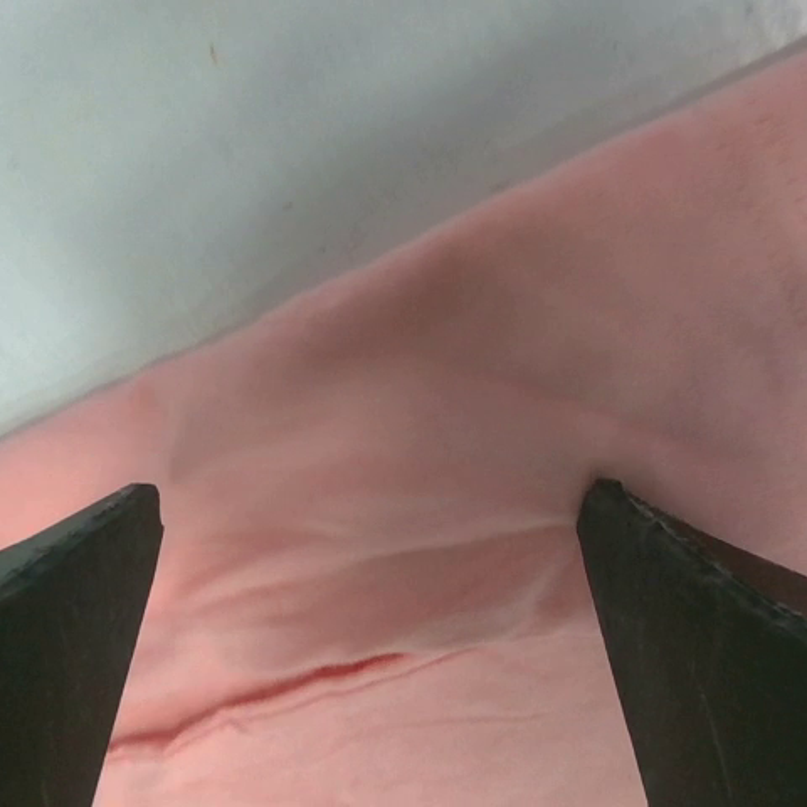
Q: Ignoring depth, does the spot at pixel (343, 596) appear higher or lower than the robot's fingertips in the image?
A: lower
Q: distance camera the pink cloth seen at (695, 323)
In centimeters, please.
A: 12.8 centimetres
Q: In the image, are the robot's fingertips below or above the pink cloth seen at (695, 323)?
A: below
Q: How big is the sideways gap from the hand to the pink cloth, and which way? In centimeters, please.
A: right 5.9 centimetres
